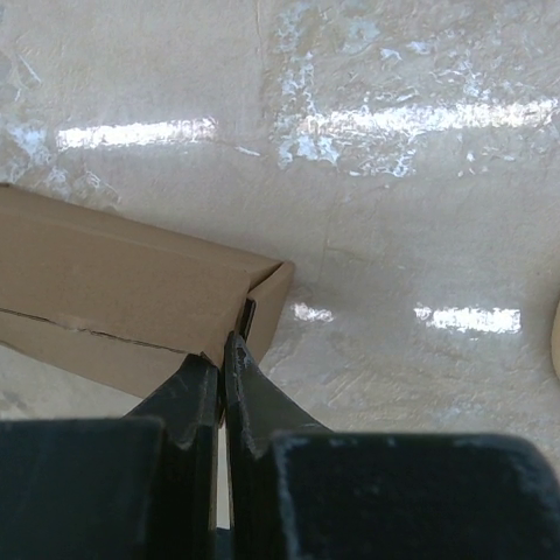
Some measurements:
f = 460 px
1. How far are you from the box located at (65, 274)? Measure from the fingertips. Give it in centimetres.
5.9 cm.
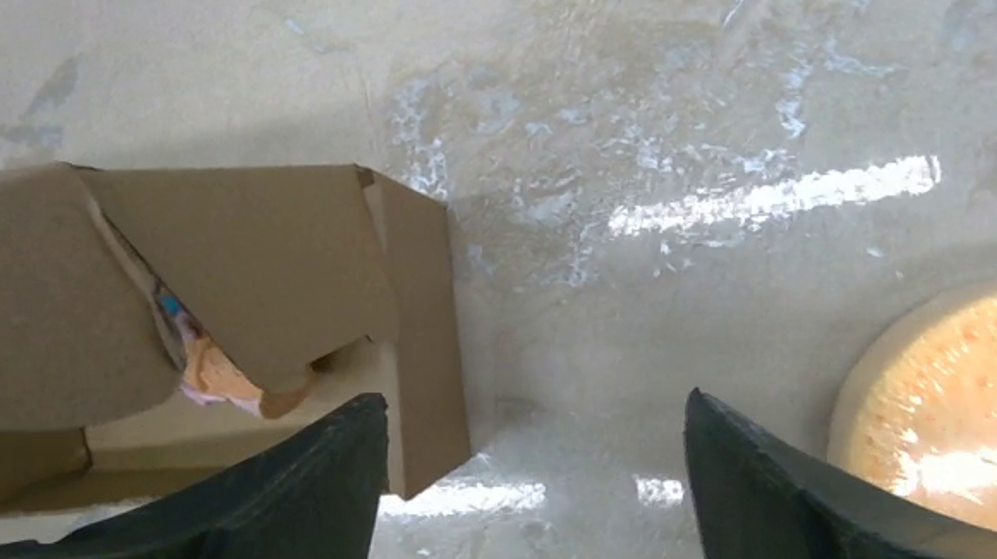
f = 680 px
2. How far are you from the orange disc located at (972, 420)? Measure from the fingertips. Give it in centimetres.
10.4 cm.
